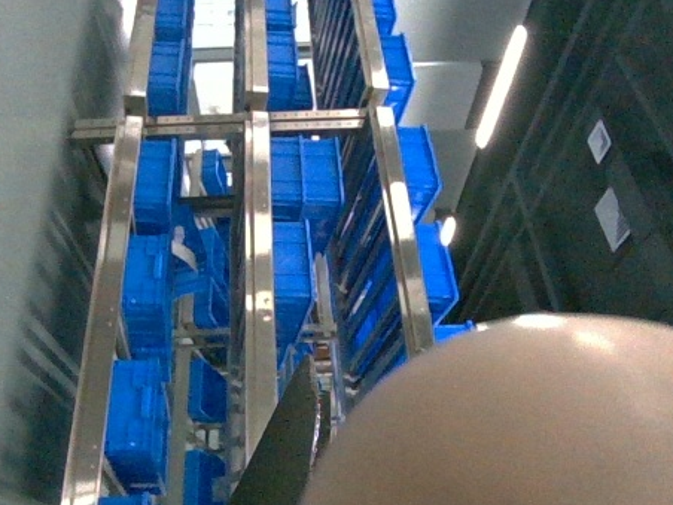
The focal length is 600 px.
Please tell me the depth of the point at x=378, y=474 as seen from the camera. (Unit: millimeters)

71mm

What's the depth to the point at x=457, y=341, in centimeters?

8.3cm

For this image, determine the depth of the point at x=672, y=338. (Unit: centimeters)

7.7cm

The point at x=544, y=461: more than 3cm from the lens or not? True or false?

true

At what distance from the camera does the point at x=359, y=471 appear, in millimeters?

74mm

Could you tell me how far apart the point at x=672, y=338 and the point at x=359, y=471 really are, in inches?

1.7in

